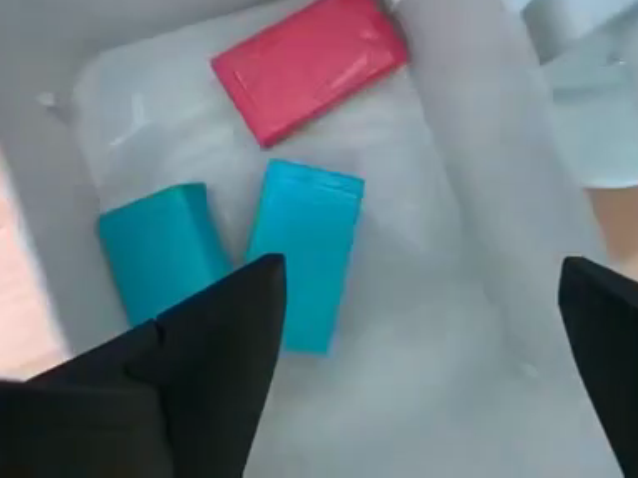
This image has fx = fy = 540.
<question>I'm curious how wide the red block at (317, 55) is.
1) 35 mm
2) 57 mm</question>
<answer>1</answer>
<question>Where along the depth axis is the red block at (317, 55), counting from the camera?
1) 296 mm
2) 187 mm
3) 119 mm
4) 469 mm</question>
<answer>2</answer>
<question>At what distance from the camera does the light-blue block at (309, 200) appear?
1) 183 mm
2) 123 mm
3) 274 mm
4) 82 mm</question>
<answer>1</answer>
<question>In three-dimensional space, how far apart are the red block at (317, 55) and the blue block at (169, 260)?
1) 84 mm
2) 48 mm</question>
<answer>1</answer>
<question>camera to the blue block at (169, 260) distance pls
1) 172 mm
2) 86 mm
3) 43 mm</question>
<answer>1</answer>
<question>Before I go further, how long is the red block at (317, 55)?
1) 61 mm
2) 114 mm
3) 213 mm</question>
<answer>1</answer>
